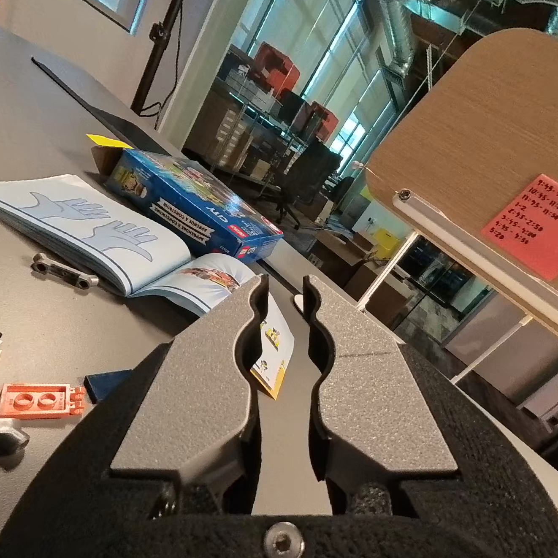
Of the blue box at (188, 206) and the open booklet at (70, 228), the more distant from the viewpoint is the blue box.
Taking depth into account, the pink note at (548, 228) and the tilted wooden board at (539, 149) are 8 cm apart.
The range from the camera to point (450, 127) is 38 cm.
The pink note at (548, 228) appears at a camera distance of 32 cm.
